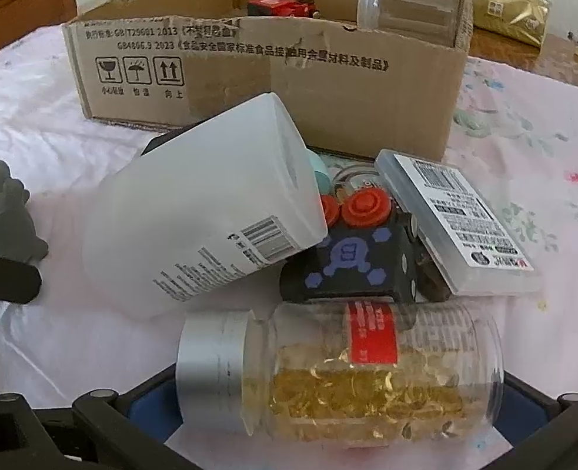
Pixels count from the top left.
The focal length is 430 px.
Is the spot at pixel (408,372) nearer the camera than the spot at pixel (143,232), or is it the reverse?
Answer: the spot at pixel (408,372)
Depth check: which is nearer the camera, the spot at pixel (132,133) or the spot at pixel (430,257)?
Answer: the spot at pixel (430,257)
What's the z-distance of the spot at pixel (114,187) from the camera? Report lengths in centimetres.
Answer: 17 cm
